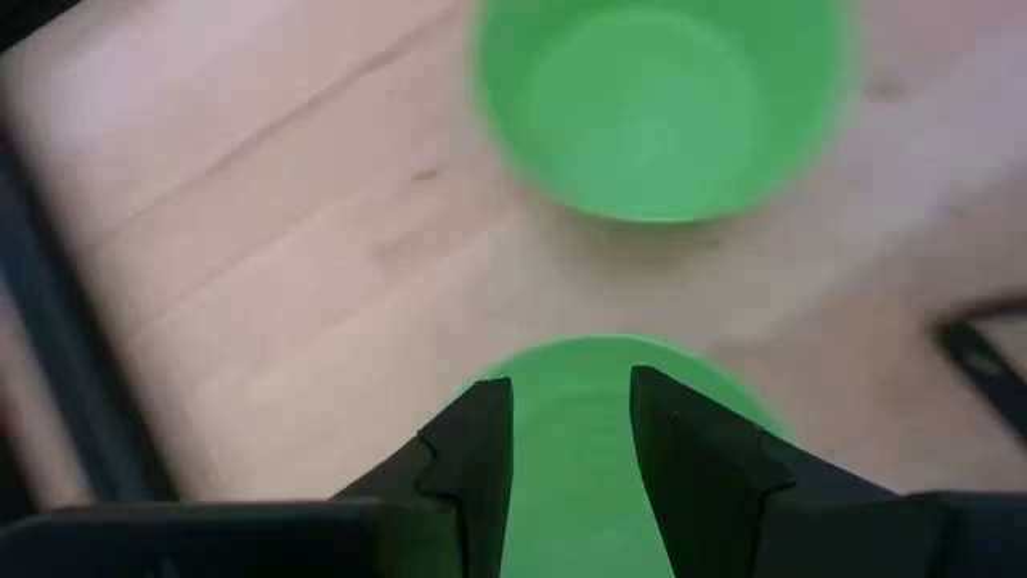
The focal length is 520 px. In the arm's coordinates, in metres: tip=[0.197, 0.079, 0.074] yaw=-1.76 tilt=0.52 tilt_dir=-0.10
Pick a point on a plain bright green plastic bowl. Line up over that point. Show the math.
Plain bright green plastic bowl: pixel (658, 101)
Spot straight below the gripper: (557, 384)
Gap right in the picture ≈ 0.043 m
Gap up in the picture ≈ 0.113 m
Picture right, in the arm's axes = (cos(yaw), sin(yaw)) = (cos(-1.76), sin(-1.76)) = (-0.188, -0.982)
Picture up, in the arm's axes = (-sin(yaw), cos(yaw)) = (0.982, -0.188)
Move = gap right × picture right + gap up × picture up = 0.043 × (-0.188, -0.982) + 0.113 × (0.982, -0.188) = (0.103, -0.063) m
New position = tip + move = (0.197, 0.079) + (0.103, -0.063) = (0.300, 0.016) m
Length of the move = √(0.103² + (-0.063)²) = 0.121 m
Lined up to begin with (within 0.02 m)? 0.121 ≥ 0.02, so no
